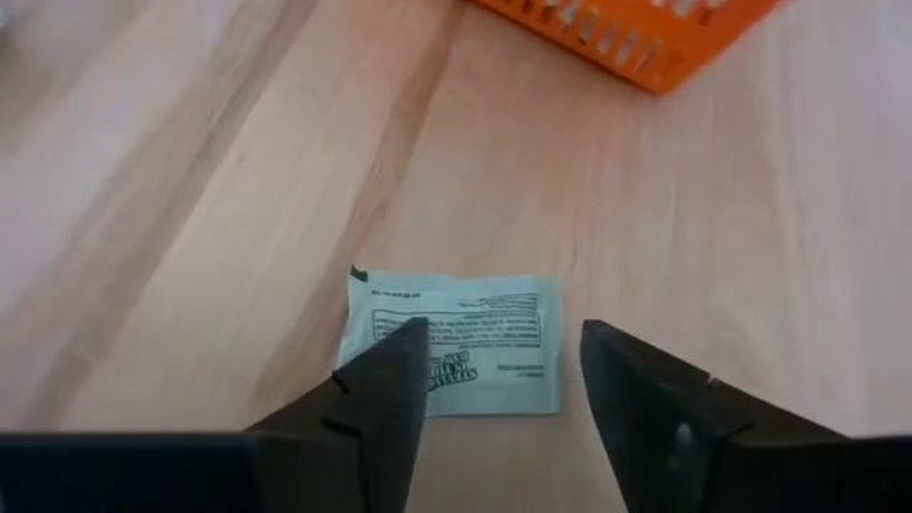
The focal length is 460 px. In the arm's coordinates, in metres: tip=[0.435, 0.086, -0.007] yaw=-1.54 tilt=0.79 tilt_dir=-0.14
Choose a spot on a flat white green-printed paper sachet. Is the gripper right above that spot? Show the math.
Flat white green-printed paper sachet: at (453, 339)
Spot straight below the gripper: (503, 338)
Error right in the image ≈ -0.013 m
Error up in the image ≈ -0.002 m
Image right, in the arm's axes = (cos(yaw), sin(yaw)) = (cos(-1.54), sin(-1.54)) = (0.031, -1.000)
Image up, in the arm's axes = (-sin(yaw), cos(yaw)) = (1.000, 0.031)
Move = error right × image right + error up × image up = -0.013 × (0.031, -1.000) + (-0.002) × (1.000, 0.031) = (-0.002, 0.013) m
Target = tip + move = (0.435, 0.086) + (-0.002, 0.013) = (0.433, 0.099) m
Length of the move = √((-0.002)² + 0.013²) = 0.013 m
Lined up (within 0.02 m)? 0.013 < 0.02, so yes
